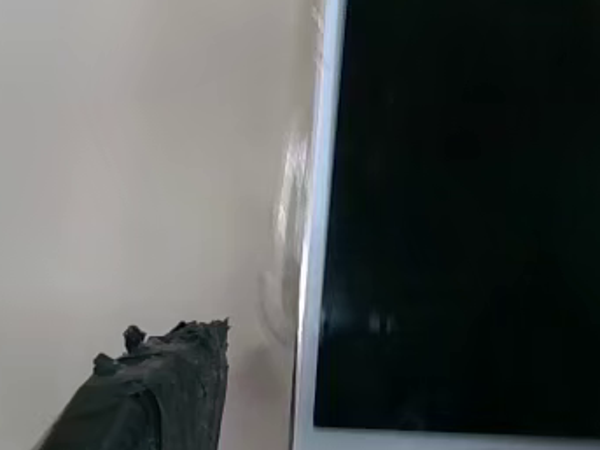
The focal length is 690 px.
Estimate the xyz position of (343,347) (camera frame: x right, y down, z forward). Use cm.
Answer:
(0.7, 1.8, 10.1)

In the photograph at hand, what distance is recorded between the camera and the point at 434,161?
4.06 inches

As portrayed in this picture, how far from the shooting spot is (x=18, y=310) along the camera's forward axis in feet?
0.401

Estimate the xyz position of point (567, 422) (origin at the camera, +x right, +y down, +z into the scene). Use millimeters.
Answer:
(38, 28, 92)

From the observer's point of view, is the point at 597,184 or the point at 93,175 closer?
the point at 597,184

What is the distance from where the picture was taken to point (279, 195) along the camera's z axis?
0.401 ft

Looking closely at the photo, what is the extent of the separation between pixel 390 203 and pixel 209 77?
0.044 meters

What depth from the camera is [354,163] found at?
10.5cm

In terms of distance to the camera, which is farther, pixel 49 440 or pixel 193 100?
pixel 193 100

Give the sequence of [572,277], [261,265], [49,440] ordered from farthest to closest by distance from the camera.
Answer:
[261,265], [572,277], [49,440]

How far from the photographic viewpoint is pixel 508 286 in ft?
0.324

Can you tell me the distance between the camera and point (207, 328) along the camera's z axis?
0.331 ft

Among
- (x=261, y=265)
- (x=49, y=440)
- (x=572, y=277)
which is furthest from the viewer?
(x=261, y=265)

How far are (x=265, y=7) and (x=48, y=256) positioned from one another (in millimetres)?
57

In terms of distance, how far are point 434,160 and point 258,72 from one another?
1.55 inches

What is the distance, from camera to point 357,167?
10.5cm

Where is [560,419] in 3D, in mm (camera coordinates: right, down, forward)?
(37, 28, 93)

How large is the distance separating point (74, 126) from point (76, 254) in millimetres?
23

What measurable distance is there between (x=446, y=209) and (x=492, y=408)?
3.0 centimetres

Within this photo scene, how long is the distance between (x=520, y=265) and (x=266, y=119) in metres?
0.052

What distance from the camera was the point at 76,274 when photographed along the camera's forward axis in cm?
12.2

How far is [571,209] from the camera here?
0.325ft
